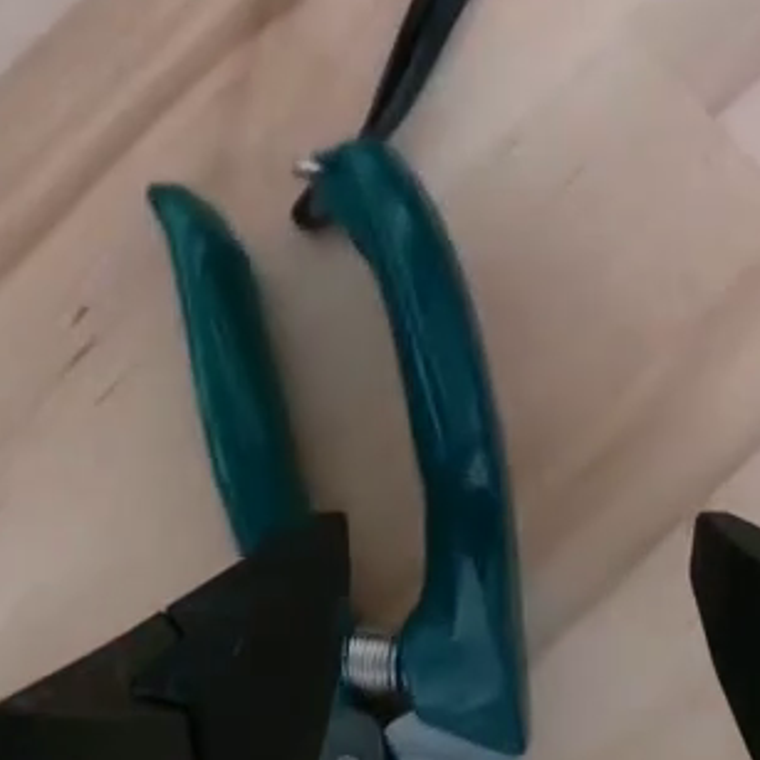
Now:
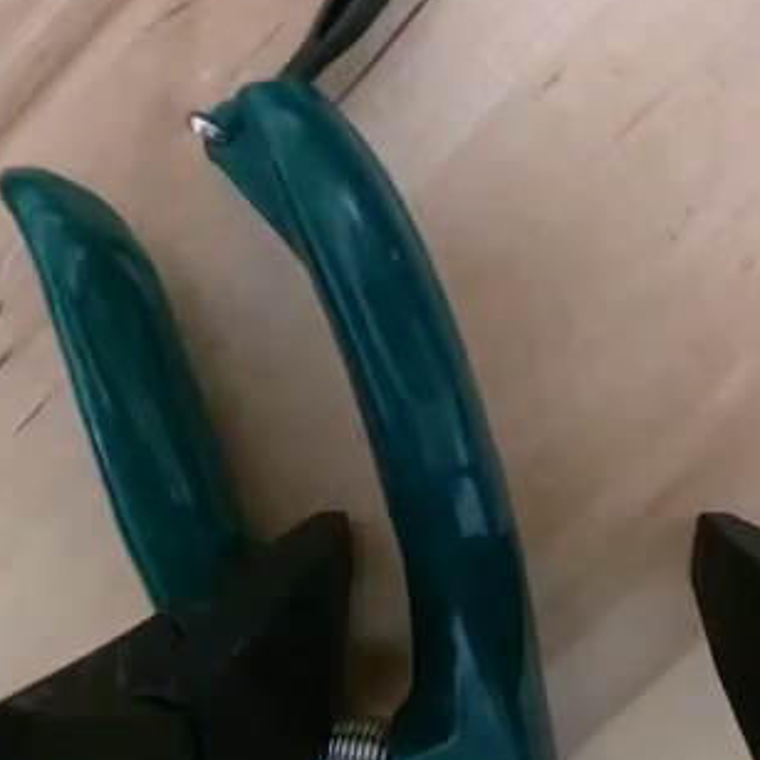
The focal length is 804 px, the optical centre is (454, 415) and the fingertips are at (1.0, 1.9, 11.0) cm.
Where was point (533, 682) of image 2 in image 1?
[514, 607]
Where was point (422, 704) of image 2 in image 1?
[427, 616]
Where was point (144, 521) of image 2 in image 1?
[231, 456]
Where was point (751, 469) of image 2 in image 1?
[670, 436]
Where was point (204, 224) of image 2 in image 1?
[265, 241]
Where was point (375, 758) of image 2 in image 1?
[387, 654]
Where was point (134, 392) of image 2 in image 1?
[231, 357]
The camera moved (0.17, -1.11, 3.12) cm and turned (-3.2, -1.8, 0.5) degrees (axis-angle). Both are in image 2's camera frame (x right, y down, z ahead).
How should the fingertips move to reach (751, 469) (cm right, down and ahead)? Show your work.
Match in image 1: (670, 436)
Lens distortion: small
Corrected for the turn = (670, 436) rotated by (3.2, 1.8, -0.5) degrees = (697, 389)
Disparity in y = 389 - 469 = -80 px
Pixels from centre = 389 - 415 = -26 px
Depth = (focal length × move down - pixels from centre × move ahead) / disparity = (804 × (-1.11) - (-26) × 3.12) / (-80) = (-892.44 - (-81.12)) / (-80) = -811.32 / (-80) = 10.1 cm
Right of the camera = (x - centre x) × depth / focal length = (751 - 454) × 10.1 / 804 = 3.7 cm
Down from the camera = (y - centre y) × depth / focal length = (469 - 415) × 10.1 / 804 = 0.7 cm
From the fingertips = (right, down, depth) - fingertips = (3.7, 0.7, 10.1) - (1.0, 1.9, 11.0) = (2.7, -1.2, -0.9) cm
Between the fingers? maybe
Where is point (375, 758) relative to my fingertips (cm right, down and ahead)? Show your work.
Match in image 1: (387, 654)
Lens distortion: small
Corrected for the turn = (387, 654) rotated by (3.2, 1.8, -0.5) degrees = (415, 606)
Disparity in y = 606 - 758 = -152 px
Pixels from centre = 606 - 415 = 191 px
Depth = (focal length × move down - pixels from centre × move ahead) / disparity = (804 × (-1.11) - 191 × 3.12) / (-152) = (-892.44 - 595.92) / (-152) = -1488.36 / (-152) = 9.8 cm
Right of the camera = (x - centre x) × depth / focal length = (375 - 454) × 9.8 / 804 = -1.0 cm
Down from the camera = (y - centre y) × depth / focal length = (758 - 415) × 9.8 / 804 = 4.2 cm
From the fingertips = (right, down, depth) - fingertips = (-1.0, 4.2, 9.8) - (1.0, 1.9, 11.0) = (-2.0, 2.3, -1.2) cm
Between the fingers? maybe
